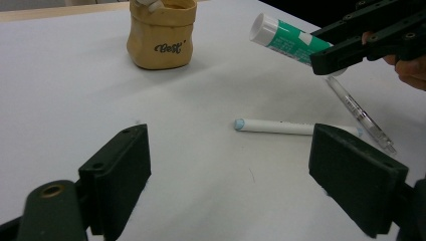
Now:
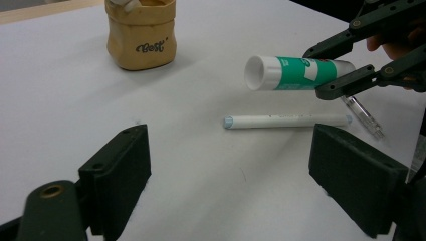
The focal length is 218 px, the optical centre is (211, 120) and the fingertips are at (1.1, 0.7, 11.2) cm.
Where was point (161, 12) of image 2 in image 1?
[182, 15]
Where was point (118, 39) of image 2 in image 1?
[138, 38]
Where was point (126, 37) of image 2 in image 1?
[146, 36]
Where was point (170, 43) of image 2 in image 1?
[187, 46]
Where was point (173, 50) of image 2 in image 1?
[189, 53]
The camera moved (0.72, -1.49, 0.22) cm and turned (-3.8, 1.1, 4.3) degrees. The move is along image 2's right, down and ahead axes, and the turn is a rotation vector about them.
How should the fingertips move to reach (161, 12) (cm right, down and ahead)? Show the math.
Match in image 1: (182, 15)
Lens distortion: small
Without the rotation = (182, 15) rotated by (3.8, -1.1, -4.3) degrees = (168, -1)
Disparity in y = -1 - 12 = -13 px
Pixels from centre = -1 - 120 = -121 px
Depth = (focal length * move down - pixels from centre * move ahead) / disparity = (218 * (-1.49) - (-121) * 0.22) / (-13) = (-324.82 - (-26.62)) / (-13) = -298.2 / (-13) = 22.9 cm
Right of the camera = (x - centre x) * depth / focal length = (161 - 211) * 22.9 / 218 = -5.3 cm
Down from the camera = (y - centre y) * depth / focal length = (12 - 120) * 22.9 / 218 = -11.3 cm
Offset = (right, down, depth) - fingertips = (-5.3, -11.3, 22.9) - (1.1, 0.7, 11.2) = (-6.4, -12.0, 11.7) cm
Would closing now pinch that exact spot? no
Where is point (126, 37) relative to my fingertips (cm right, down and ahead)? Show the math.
Match in image 1: (146, 36)
Lens distortion: small
Without the rotation = (146, 36) rotated by (3.8, -1.1, -4.3) degrees = (133, 24)
Disparity in y = 24 - 37 = -13 px
Pixels from centre = 24 - 120 = -96 px
Depth = (focal length * move down - pixels from centre * move ahead) / disparity = (218 * (-1.49) - (-96) * 0.22) / (-13) = (-324.82 - (-21.12)) / (-13) = -303.7 / (-13) = 23.4 cm
Right of the camera ~ -9.3 cm
Down from the camera ~ -8.9 cm
Offset = (right, down, depth) - fingertips = (-9.3, -8.9, 23.4) - (1.1, 0.7, 11.2) = (-10.4, -9.6, 12.2) cm
Would closing now pinch that exact spot? no
